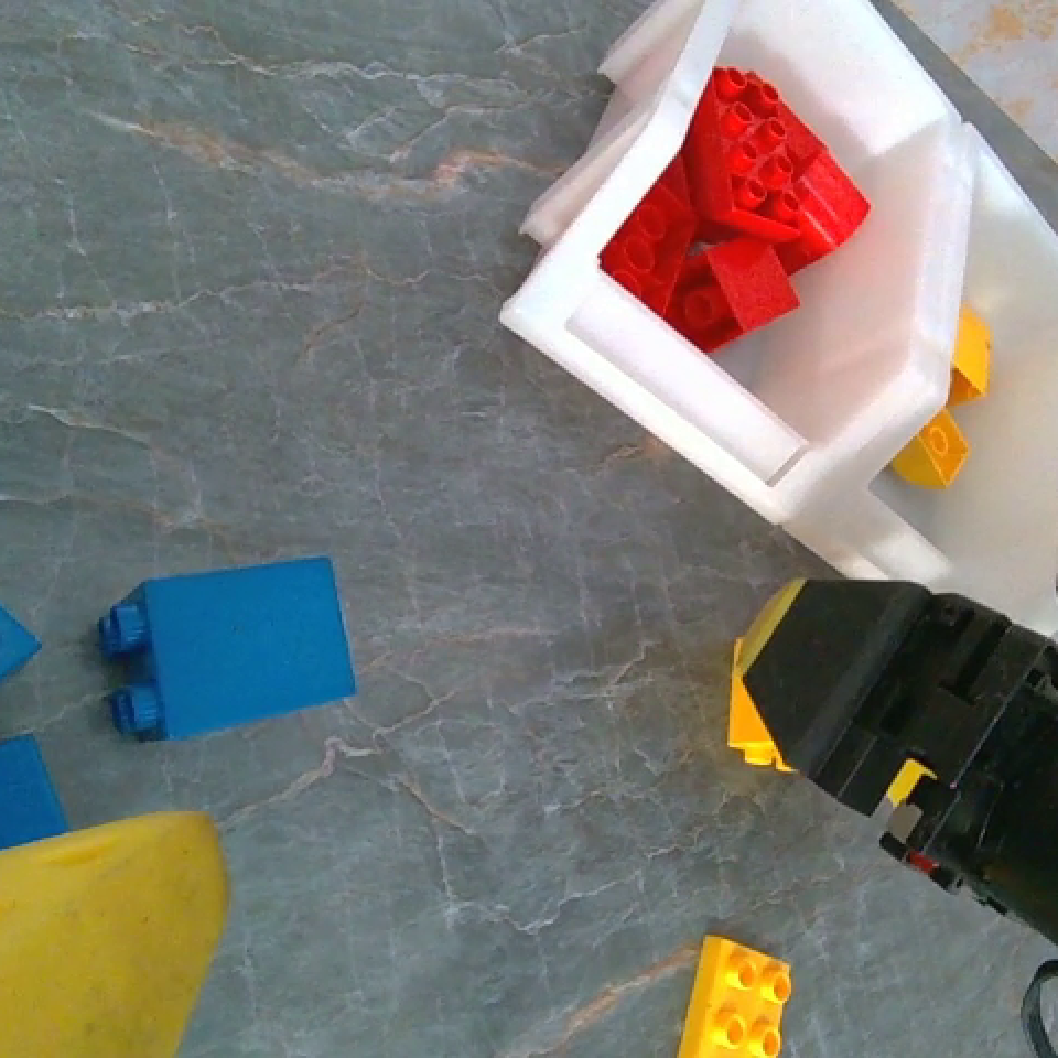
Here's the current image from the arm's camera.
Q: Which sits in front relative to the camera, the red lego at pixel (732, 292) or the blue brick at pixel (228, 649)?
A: the blue brick
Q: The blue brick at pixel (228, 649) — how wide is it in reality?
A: 3.1 cm
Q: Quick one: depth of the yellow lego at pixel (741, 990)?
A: 26.7 cm
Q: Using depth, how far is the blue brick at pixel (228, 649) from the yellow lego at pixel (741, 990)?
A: 19.0 cm
